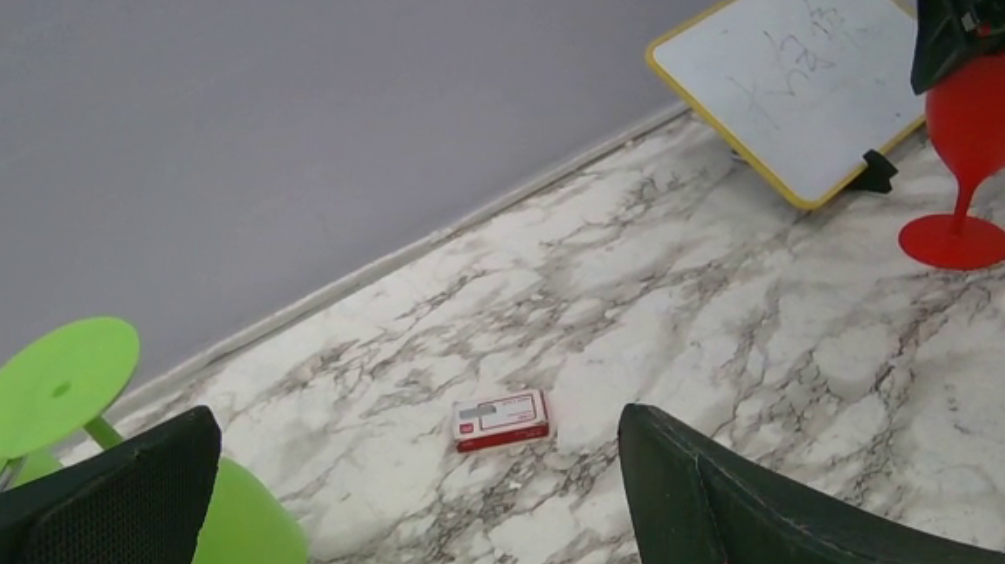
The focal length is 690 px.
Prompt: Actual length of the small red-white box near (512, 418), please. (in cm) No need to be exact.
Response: 7 centimeters.

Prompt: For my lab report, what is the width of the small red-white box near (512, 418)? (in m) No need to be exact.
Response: 0.04 meters.

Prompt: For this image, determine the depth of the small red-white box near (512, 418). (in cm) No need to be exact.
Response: 50 centimeters.

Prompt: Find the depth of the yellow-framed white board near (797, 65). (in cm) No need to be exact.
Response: 64 centimeters.

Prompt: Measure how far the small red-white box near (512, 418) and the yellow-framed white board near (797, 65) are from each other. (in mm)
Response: 446 millimeters.

